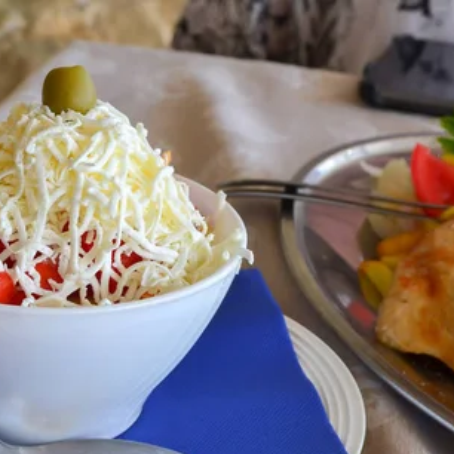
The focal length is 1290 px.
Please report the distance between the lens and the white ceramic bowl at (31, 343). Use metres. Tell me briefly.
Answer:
The white ceramic bowl at (31, 343) is at a depth of 0.404 metres.
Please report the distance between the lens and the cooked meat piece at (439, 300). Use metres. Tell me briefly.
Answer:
The cooked meat piece at (439, 300) is at a depth of 0.525 metres.
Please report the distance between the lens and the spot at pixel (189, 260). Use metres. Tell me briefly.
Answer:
The spot at pixel (189, 260) is at a depth of 0.445 metres.
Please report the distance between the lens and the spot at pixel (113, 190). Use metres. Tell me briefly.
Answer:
The spot at pixel (113, 190) is at a depth of 0.436 metres.
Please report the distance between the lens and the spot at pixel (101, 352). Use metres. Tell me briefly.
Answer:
The spot at pixel (101, 352) is at a depth of 0.411 metres.
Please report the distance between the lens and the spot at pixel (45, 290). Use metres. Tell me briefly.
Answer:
The spot at pixel (45, 290) is at a depth of 0.422 metres.
